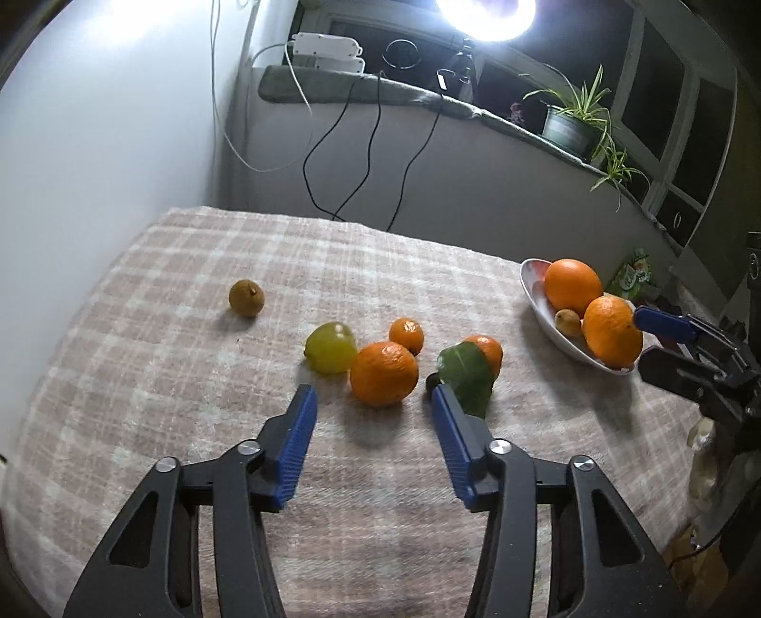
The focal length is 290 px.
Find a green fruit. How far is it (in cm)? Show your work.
Position in the image: (331, 348)
Edges: (304, 355), (355, 342)
Size in the image = √((355 − 304)² + (355 − 342)²) = 53 px
Actual size ≈ 3.2 cm
Distance = focal length × actual size / size in the image = 290 × 3.2 / 53 = 17.5 cm
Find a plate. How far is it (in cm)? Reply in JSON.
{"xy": [532, 269], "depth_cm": 30.7}
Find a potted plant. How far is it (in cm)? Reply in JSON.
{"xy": [577, 127], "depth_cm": 49.0}
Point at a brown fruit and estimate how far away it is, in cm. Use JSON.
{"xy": [247, 297], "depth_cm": 18.7}
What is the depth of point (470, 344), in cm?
18.1
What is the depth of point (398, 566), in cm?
10.2
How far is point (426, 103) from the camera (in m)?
0.442
